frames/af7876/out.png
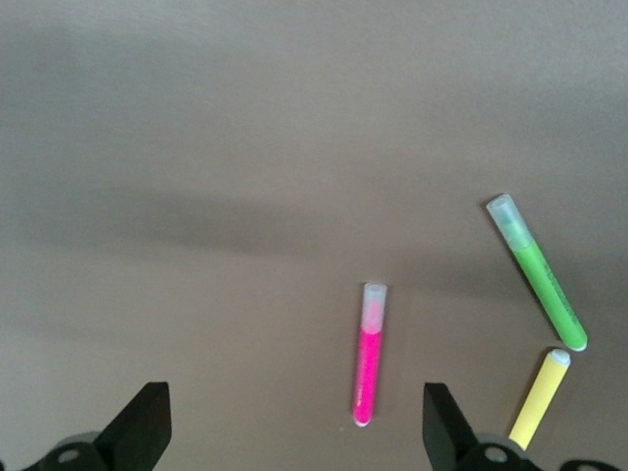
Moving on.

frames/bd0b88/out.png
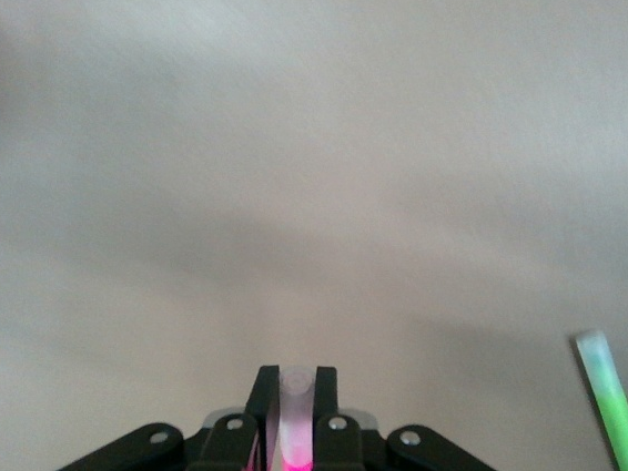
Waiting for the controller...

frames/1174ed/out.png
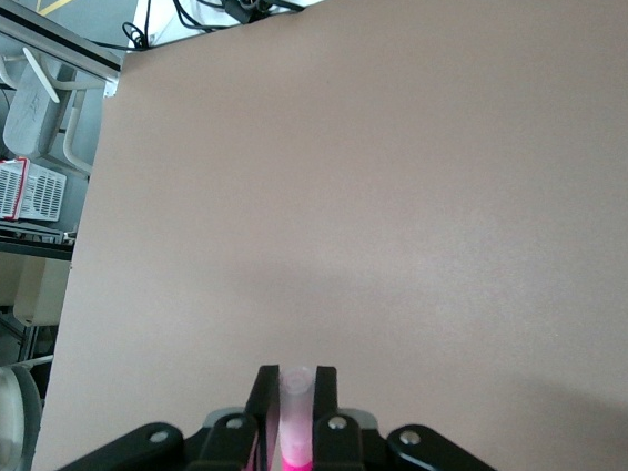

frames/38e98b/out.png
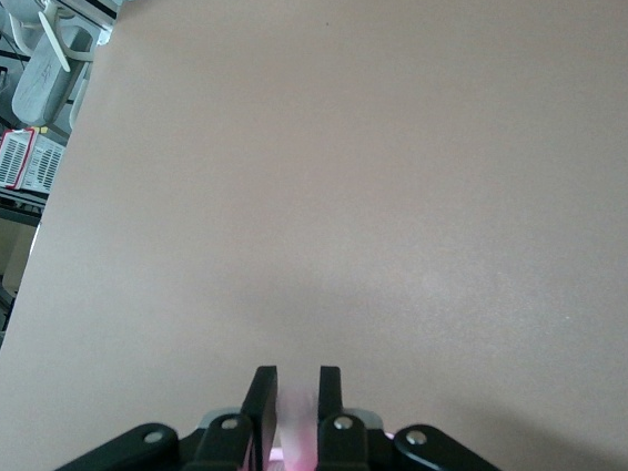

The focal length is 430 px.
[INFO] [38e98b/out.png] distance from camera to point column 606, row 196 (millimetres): 226
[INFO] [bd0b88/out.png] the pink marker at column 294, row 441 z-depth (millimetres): 158
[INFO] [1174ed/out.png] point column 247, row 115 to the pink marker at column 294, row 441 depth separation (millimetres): 358
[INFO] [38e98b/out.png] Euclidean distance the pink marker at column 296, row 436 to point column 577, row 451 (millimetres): 149
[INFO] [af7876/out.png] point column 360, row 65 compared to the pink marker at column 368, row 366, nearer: point column 360, row 65
